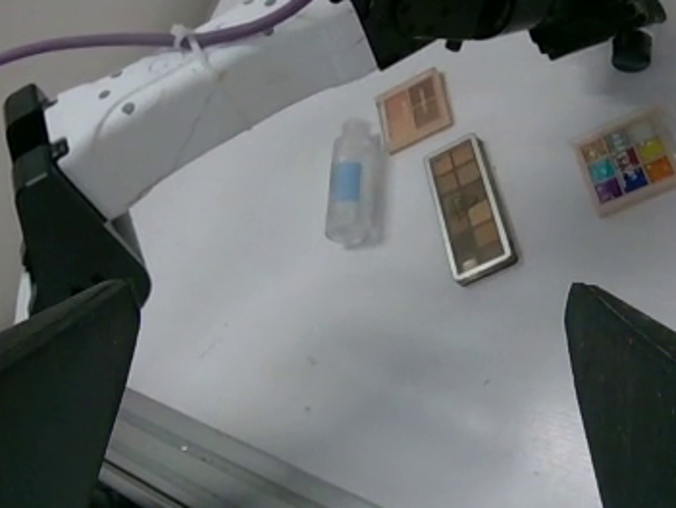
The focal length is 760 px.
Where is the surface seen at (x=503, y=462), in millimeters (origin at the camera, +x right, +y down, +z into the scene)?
(114, 142, 521)

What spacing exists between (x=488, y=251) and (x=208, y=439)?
0.988ft

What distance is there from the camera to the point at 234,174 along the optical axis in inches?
32.28

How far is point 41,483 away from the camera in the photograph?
113 mm

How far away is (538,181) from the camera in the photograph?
1.937ft

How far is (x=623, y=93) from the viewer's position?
57.7 cm

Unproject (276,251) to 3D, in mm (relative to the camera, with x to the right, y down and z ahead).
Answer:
(-58, -4, 732)

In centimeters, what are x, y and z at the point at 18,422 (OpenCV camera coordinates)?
(-4.3, 2.3, 10.5)

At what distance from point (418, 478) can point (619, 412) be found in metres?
0.459

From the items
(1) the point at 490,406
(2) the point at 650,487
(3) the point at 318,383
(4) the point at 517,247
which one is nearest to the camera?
(2) the point at 650,487

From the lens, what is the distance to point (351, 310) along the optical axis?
0.650m

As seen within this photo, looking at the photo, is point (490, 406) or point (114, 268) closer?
point (114, 268)

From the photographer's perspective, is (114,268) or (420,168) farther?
(420,168)

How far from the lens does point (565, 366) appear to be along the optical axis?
0.521m

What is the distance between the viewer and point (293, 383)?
65.6cm

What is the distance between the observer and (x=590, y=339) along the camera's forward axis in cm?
13.1

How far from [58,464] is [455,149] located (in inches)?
22.07

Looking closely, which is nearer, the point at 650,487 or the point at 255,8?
the point at 650,487

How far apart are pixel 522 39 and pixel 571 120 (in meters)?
0.108

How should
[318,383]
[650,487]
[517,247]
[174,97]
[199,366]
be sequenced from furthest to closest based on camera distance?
[199,366] > [318,383] > [517,247] > [174,97] > [650,487]

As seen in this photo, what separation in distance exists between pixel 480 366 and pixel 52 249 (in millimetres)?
308

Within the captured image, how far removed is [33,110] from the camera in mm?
426

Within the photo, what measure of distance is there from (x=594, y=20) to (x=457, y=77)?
190 millimetres
